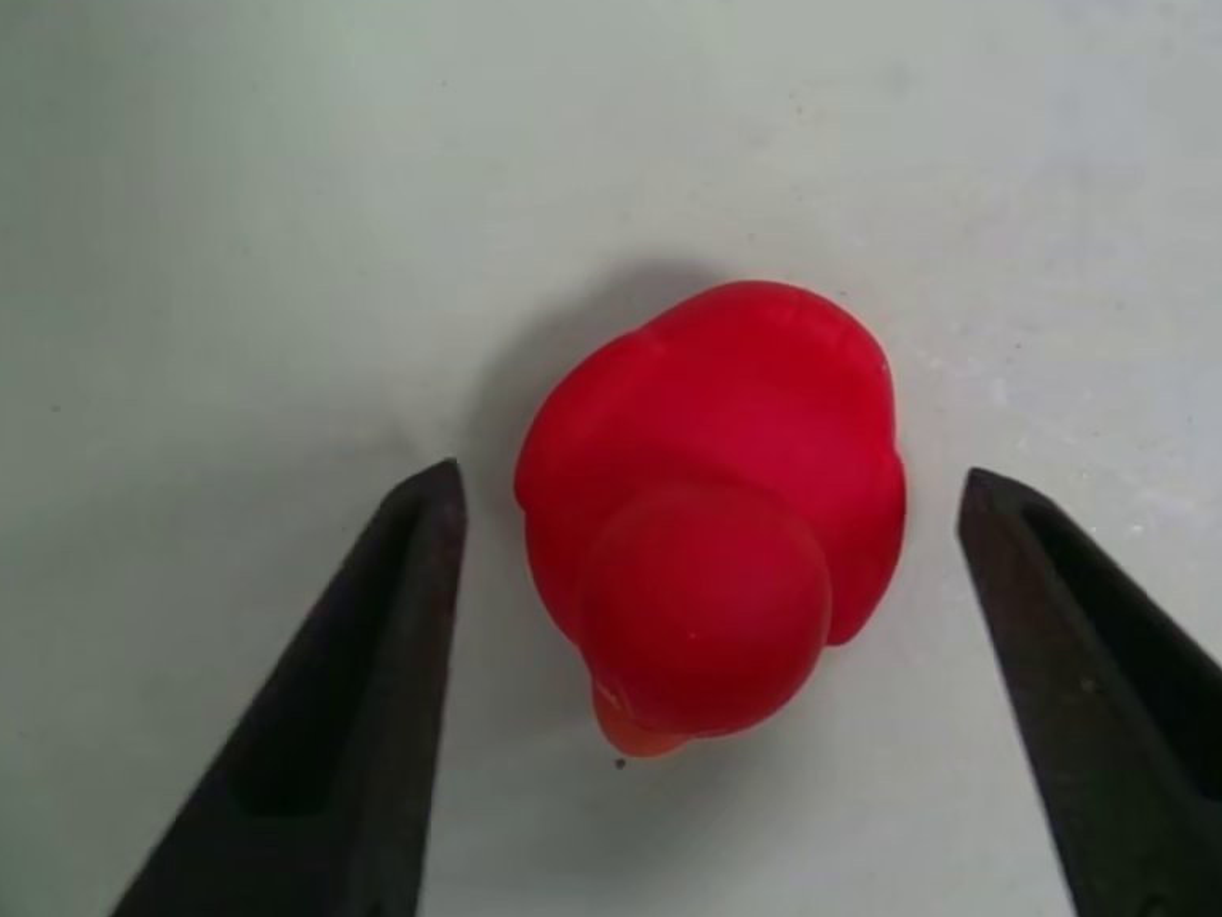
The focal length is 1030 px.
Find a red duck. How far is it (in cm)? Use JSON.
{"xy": [716, 513], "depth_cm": 10.2}
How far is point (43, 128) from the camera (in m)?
0.13
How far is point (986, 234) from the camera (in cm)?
13.5
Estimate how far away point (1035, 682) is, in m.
0.11
